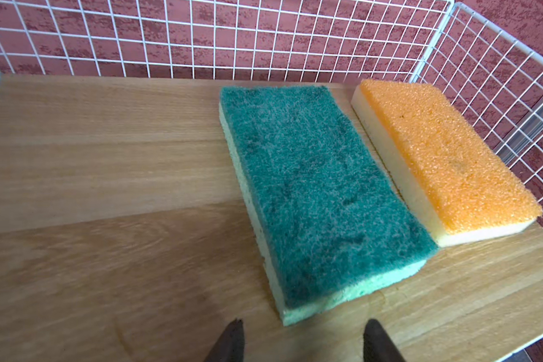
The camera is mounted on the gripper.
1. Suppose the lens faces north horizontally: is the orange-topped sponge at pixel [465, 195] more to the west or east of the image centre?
east
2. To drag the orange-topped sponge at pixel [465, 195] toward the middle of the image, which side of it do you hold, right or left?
left
